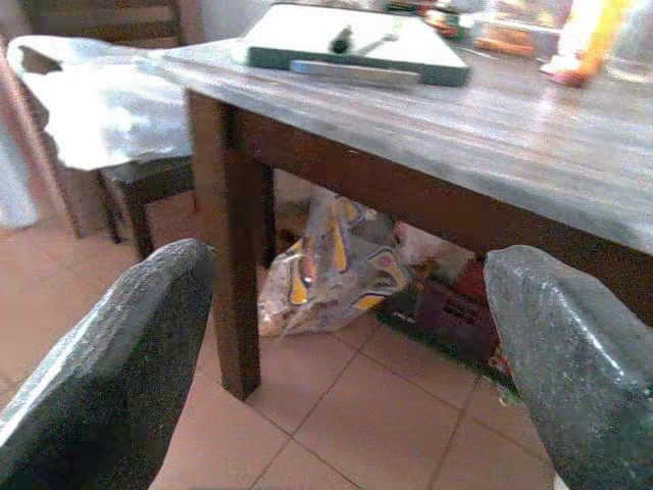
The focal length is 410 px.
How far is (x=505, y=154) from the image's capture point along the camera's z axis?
33.7 centimetres

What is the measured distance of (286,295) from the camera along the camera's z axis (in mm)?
1072

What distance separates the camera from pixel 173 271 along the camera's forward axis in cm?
7.7

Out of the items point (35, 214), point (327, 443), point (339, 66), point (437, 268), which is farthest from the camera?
point (35, 214)

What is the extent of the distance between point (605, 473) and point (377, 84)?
463mm

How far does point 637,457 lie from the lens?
59 mm

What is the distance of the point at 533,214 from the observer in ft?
1.099

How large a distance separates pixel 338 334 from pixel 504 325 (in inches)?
40.51

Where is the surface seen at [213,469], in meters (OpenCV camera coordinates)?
(-0.221, 0.458, 0.821)

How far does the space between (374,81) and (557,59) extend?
0.920 feet

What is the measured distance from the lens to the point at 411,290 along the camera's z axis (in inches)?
41.89

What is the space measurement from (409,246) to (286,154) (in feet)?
1.883

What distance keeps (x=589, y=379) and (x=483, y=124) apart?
0.366 m

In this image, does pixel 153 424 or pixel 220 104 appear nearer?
pixel 153 424

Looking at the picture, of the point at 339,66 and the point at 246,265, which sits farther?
the point at 246,265

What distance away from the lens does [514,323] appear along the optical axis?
8.6 centimetres

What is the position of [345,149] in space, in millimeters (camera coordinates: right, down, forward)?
(21, -91, 427)

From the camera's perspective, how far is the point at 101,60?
0.924 m

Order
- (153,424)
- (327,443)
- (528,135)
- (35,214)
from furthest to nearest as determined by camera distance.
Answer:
(35,214) > (327,443) > (528,135) > (153,424)

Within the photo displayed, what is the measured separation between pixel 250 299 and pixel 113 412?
0.725 metres

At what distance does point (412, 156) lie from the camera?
0.347 metres

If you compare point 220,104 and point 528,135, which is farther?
point 220,104

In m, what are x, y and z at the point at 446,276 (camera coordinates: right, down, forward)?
(0.302, 0.094, 1.033)
